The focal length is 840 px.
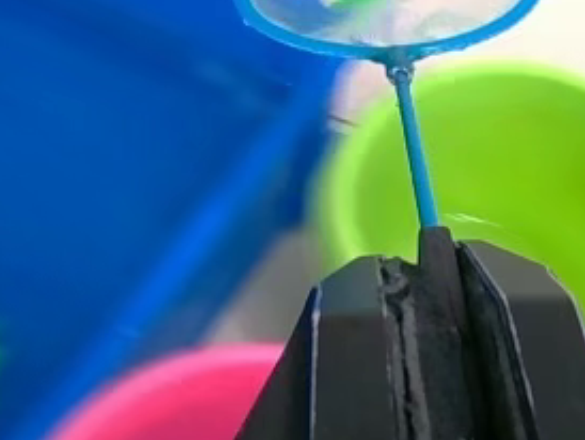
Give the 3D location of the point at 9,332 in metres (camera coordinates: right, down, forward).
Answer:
(-0.091, 0.036, 0.281)

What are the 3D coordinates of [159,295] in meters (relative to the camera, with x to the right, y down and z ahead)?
(-0.036, 0.021, 0.233)

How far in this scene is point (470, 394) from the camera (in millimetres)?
70

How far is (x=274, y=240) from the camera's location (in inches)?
11.79

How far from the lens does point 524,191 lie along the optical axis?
288mm

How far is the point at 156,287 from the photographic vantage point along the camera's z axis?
0.772ft

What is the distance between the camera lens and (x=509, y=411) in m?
0.06

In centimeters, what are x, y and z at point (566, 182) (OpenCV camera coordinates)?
(9.4, -1.3, 27.9)

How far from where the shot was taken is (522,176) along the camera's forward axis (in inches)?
11.22

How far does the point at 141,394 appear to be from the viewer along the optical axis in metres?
0.20

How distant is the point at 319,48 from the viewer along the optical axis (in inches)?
6.58

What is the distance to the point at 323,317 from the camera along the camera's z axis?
0.235 feet
